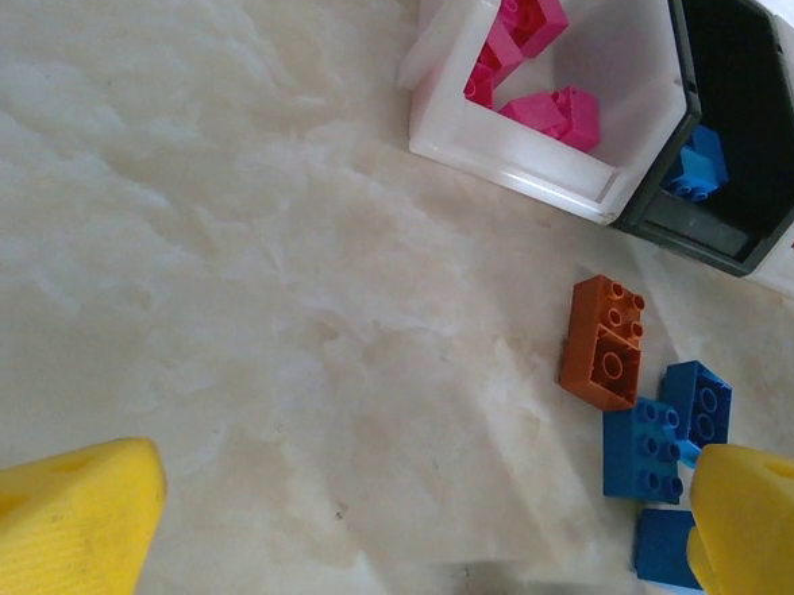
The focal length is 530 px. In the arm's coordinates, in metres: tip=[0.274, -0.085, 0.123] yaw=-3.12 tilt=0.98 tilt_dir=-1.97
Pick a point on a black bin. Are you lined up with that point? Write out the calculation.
Black bin: at (696, 234)
Going straight down, the gripper lands at: (256, 484)
Error right in the image ≈ 0.224 m
Error up in the image ≈ 0.138 m
Image right, in the arm's axes = (cos(yaw), sin(yaw)) = (cos(-3.12), sin(-3.12)) = (-1.000, -0.022)
Image up, in the arm's axes = (-sin(yaw), cos(yaw)) = (0.022, -1.000)
Move = error right * image right + error up * image up = 0.224 * (-1.000, -0.022) + 0.138 * (0.022, -1.000) = (-0.221, -0.143) m
New position = tip + move = (0.274, -0.085) + (-0.221, -0.143) = (0.053, -0.228) m
Distance to move = sqrt((-0.221)^2 + (-0.143)^2) = 0.263 m
Lined up (within 0.02 m)? 0.263 >= 0.02, so no
